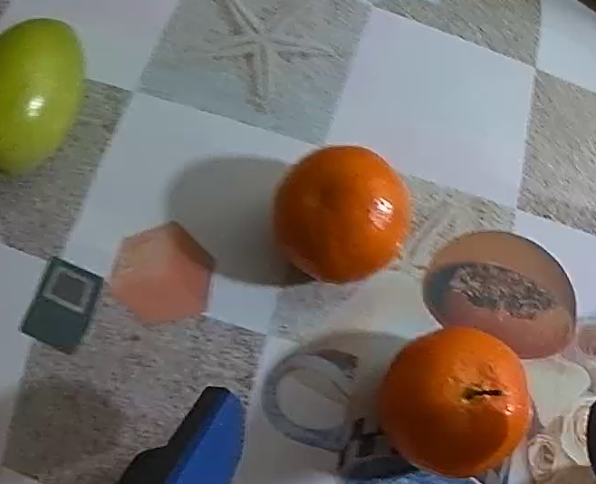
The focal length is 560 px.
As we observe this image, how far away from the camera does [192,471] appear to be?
3.38 inches

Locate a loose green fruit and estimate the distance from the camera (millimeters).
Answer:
[19,93], 138 millimeters

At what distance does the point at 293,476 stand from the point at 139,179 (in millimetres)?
97

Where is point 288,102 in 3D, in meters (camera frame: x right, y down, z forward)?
(-0.004, -0.045, 0.177)

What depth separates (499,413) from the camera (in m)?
0.121

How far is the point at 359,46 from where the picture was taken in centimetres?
18.6

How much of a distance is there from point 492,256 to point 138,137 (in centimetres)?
11.8

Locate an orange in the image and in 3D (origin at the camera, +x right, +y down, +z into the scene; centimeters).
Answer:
(456, 401), at (3.6, 3.7, 12.1)

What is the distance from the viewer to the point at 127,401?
5.73 inches

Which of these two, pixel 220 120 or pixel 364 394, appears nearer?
pixel 364 394

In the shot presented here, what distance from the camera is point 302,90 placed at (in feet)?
0.587

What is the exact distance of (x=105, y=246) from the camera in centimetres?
15.9

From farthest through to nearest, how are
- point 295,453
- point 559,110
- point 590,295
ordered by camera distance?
point 559,110 > point 590,295 > point 295,453

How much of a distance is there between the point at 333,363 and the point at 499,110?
0.345 ft

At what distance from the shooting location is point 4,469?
5.33 inches

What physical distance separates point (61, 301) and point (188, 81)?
80 millimetres

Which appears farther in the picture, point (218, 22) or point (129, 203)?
point (218, 22)

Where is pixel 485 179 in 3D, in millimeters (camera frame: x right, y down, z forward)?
(61, -21, 175)

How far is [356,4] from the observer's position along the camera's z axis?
191 mm
